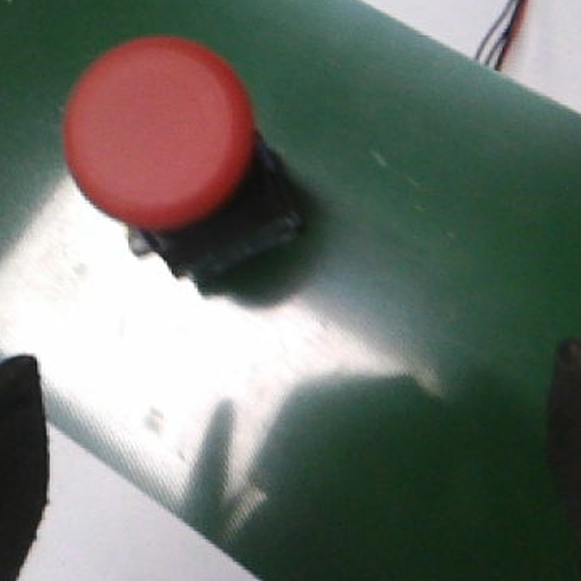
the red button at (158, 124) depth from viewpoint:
14.1 cm
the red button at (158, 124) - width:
3.4 cm
